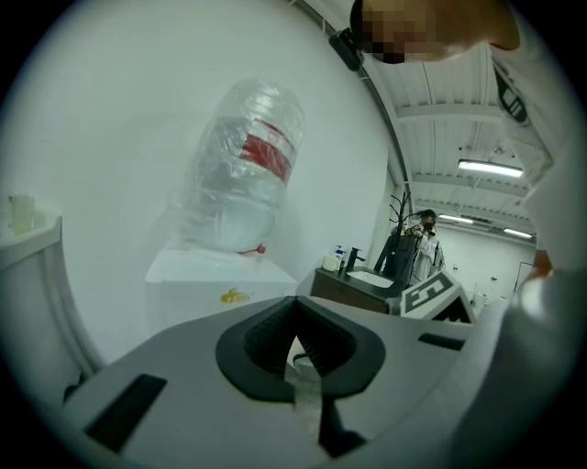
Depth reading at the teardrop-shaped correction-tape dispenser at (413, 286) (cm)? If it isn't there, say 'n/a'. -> n/a
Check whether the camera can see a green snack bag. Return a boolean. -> false
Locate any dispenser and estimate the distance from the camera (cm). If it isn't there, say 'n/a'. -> (215, 284), 19.2 cm
